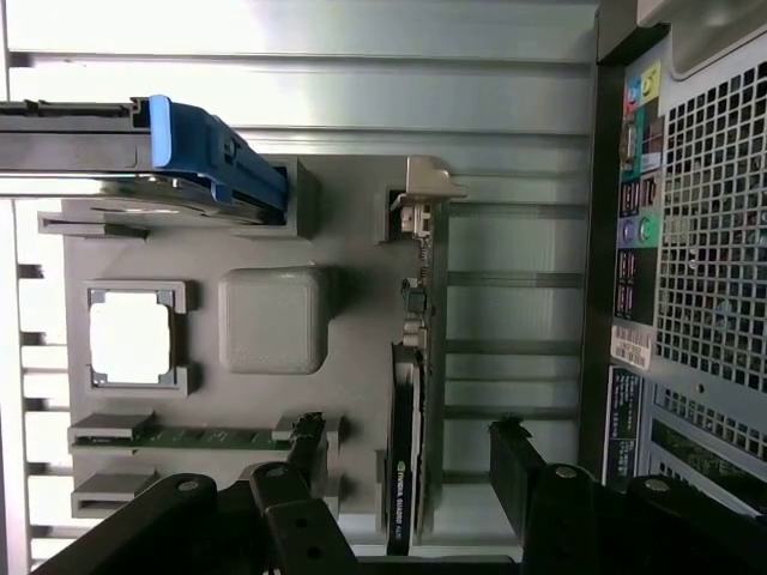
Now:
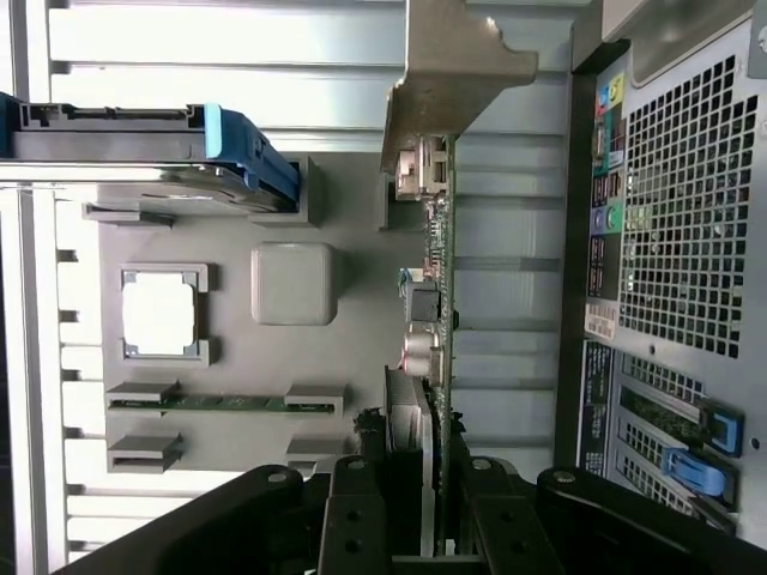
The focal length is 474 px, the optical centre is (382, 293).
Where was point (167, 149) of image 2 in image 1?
[106, 154]
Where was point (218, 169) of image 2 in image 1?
[175, 180]
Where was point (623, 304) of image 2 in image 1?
[659, 330]
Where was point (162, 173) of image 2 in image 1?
[103, 185]
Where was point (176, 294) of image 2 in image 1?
[150, 315]
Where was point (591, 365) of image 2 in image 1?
[618, 395]
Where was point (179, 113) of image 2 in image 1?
[121, 108]
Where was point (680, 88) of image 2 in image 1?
[738, 78]
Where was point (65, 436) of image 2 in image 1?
[28, 473]
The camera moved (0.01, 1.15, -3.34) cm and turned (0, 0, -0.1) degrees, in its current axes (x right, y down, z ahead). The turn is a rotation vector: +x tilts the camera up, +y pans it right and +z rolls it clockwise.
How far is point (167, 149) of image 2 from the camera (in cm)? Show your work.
In image 1: (106, 154)
Lens distortion: small
With the camera's turn undone = (106, 154) rotated by (0, 0, 0.1) degrees = (106, 154)
Shift in x = 106 − 167 = -61 px
Pixels from centre = 106 − 382 = -276 px
Depth = (focal length × move right − pixels from centre × move ahead) / shift = (474 × 0.01 − (-276) × (-3.34)) / (-61) = (4.74 − 921.84) / (-61) = -917.1 / (-61) = 15.0 cm
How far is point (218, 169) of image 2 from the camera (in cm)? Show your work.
In image 1: (175, 180)
Lens distortion: small
With the camera's turn undone = (175, 180) rotated by (0, 0, 0.1) degrees = (175, 180)
Shift in x = 175 − 218 = -43 px
Pixels from centre = 175 − 382 = -207 px
Depth = (focal length × move right − pixels from centre × move ahead) / shift = (474 × 0.01 − (-207) × (-3.34)) / (-43) = (4.74 − 691.38) / (-43) = -686.64 / (-43) = 16.0 cm
